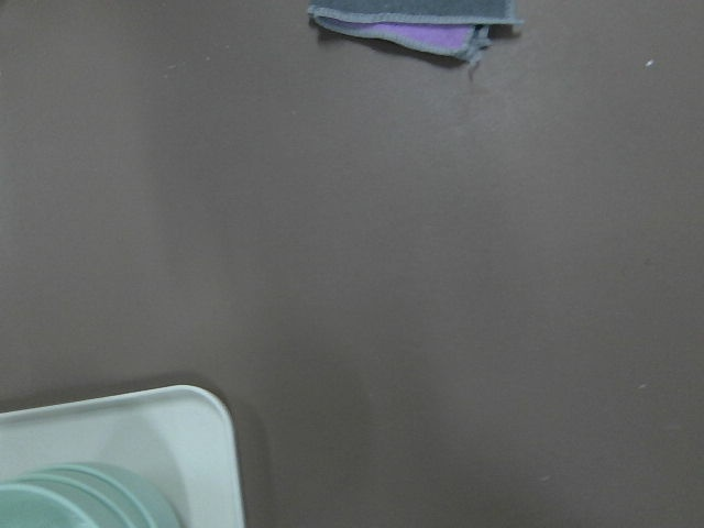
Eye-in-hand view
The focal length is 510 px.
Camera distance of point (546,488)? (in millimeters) About 296 mm.
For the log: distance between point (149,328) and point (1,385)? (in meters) About 0.122 m.
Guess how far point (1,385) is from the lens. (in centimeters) About 36.5 cm.
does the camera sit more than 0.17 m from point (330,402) Yes.
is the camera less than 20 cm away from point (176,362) No.
